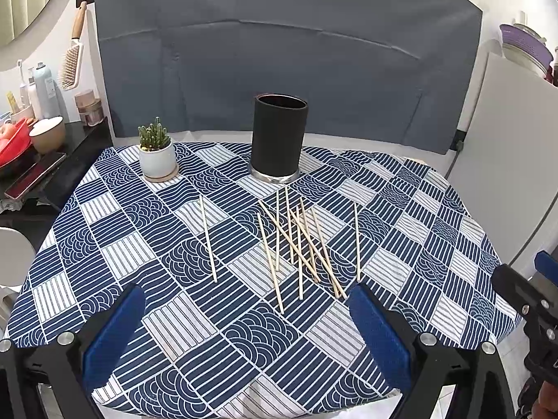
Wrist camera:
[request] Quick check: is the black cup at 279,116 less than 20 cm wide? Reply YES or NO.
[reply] YES
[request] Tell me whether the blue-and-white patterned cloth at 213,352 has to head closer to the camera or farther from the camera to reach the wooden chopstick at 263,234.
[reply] Farther
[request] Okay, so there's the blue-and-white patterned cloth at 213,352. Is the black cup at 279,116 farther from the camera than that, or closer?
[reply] Farther
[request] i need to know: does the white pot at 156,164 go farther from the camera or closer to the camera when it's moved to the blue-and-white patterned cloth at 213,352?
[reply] Closer
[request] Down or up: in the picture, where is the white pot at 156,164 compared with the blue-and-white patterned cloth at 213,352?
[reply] Up
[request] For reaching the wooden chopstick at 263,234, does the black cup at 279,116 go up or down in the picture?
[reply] Down
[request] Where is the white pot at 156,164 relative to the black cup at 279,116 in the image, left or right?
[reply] Left
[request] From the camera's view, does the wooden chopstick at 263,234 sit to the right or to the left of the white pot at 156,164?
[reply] Right
